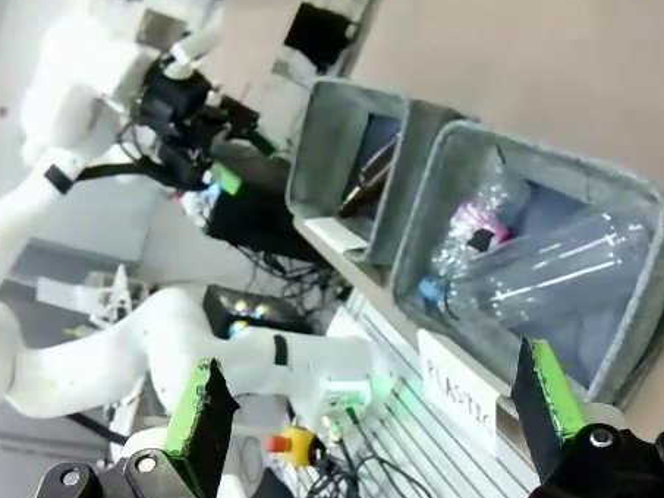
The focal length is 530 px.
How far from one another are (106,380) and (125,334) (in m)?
0.082

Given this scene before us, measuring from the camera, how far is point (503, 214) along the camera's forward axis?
22.80 inches

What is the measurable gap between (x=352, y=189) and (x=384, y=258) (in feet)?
0.778

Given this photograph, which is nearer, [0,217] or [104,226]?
[0,217]

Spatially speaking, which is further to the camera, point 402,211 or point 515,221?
point 402,211

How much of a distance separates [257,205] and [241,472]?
89.6 cm

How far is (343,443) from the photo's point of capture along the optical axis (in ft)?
3.076

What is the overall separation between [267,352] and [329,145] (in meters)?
0.358

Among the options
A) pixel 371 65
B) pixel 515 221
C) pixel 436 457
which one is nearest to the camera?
pixel 515 221

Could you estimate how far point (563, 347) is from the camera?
0.481 meters

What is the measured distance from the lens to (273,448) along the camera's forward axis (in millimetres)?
1005

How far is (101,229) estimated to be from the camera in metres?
4.899

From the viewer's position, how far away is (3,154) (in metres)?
4.454

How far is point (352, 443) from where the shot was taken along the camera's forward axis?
3.101 ft

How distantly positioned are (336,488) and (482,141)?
0.681m

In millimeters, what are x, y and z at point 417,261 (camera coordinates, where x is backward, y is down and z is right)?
(-597, 14, 95)

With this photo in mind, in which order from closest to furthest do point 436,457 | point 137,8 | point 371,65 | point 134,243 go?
1. point 436,457
2. point 371,65
3. point 137,8
4. point 134,243

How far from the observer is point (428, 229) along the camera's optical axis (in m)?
0.589

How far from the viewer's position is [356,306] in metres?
1.030

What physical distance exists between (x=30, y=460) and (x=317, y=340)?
3.454 metres

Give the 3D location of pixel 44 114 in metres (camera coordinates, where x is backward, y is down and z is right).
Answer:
(-0.625, -0.175, -0.383)

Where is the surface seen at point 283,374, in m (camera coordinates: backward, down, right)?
(-0.866, 0.207, -0.081)
